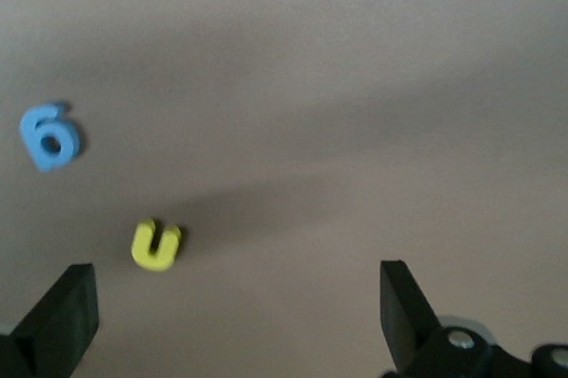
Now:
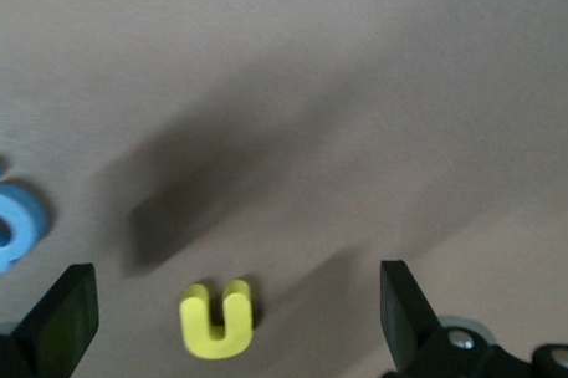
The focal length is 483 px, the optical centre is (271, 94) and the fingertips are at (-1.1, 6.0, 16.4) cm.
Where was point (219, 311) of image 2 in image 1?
[157, 239]
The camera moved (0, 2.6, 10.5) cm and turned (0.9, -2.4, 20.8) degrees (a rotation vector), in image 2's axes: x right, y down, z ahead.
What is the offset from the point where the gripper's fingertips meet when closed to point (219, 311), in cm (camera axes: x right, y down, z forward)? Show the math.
In image 1: (157, 239)
Lens distortion: small
Corrected for the turn = (157, 239) rotated by (-0.9, 2.4, -20.8) degrees = (237, 274)
Disparity in y = 274 - 311 = -37 px
Pixels from centre = 274 - 94 = 180 px
Depth = (focal length · move down - pixels from centre · move ahead) / disparity = (483 · 2.6 - 180 · 10.5) / (-37) = (1255.8 - 1890) / (-37) = -634.2 / (-37) = 17.1 cm
Right of the camera = (x - centre x) · depth / focal length = (219 - 271) · 17.1 / 483 = -1.8 cm
Down from the camera = (y - centre y) · depth / focal length = (311 - 94) · 17.1 / 483 = 7.7 cm
Offset = (right, down, depth) - fingertips = (-1.8, 7.7, 17.1) - (-1.1, 6.0, 16.4) = (-0.7, 1.7, 0.7) cm
Between the fingers? no
